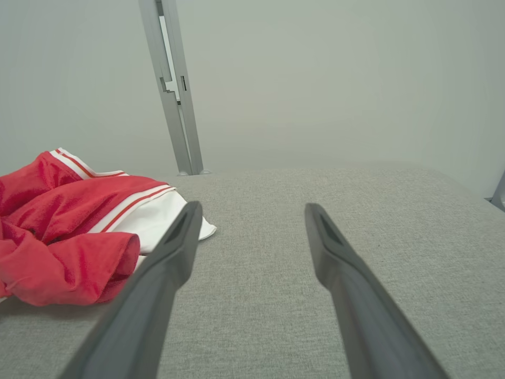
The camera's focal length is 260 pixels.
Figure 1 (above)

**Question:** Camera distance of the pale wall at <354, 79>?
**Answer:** 0.660 m

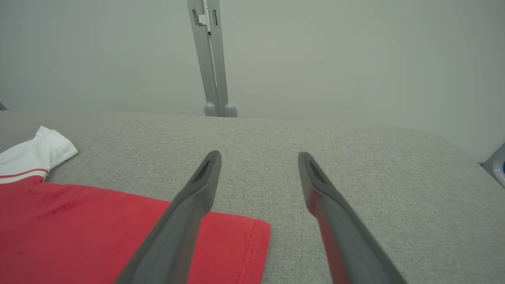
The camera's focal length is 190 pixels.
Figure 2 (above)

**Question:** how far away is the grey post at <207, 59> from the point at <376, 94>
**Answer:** 0.497 m

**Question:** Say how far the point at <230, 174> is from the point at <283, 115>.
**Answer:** 0.443 m

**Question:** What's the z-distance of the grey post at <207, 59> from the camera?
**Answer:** 0.558 m

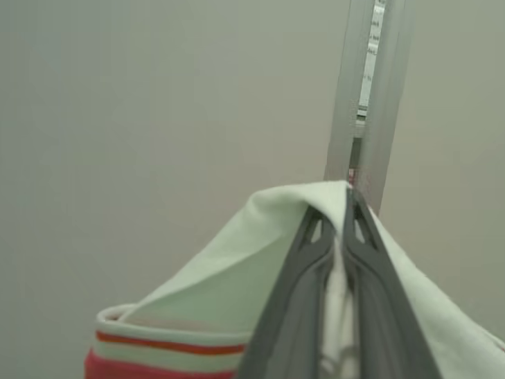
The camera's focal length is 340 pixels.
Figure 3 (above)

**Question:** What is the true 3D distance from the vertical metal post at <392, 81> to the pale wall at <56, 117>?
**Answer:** 0.360 m

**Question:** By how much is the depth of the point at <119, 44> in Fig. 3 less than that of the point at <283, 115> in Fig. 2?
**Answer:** 0.286 m

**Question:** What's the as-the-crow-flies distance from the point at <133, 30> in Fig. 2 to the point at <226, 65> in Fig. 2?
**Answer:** 0.272 m

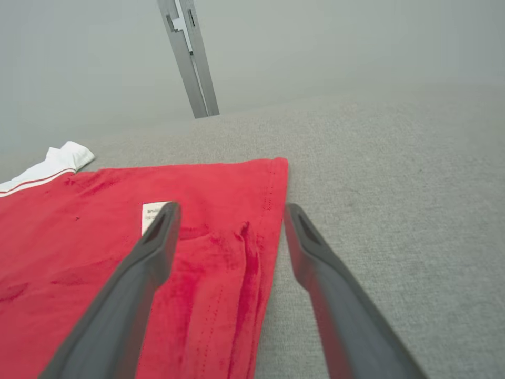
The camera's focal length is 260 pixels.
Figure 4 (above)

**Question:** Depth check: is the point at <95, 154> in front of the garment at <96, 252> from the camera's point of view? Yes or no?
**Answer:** No

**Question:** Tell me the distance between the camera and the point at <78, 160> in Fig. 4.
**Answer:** 0.337 m

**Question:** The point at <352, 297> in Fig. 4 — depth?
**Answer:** 0.069 m

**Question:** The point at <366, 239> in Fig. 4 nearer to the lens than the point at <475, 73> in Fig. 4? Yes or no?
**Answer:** Yes

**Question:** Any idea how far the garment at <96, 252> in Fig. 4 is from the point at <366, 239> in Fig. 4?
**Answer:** 0.222 m

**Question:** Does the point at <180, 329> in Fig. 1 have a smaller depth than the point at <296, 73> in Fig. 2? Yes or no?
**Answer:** Yes

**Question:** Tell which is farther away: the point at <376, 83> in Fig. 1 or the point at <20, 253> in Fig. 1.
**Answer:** The point at <376, 83> in Fig. 1

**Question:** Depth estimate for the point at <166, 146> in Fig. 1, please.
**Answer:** 0.727 m

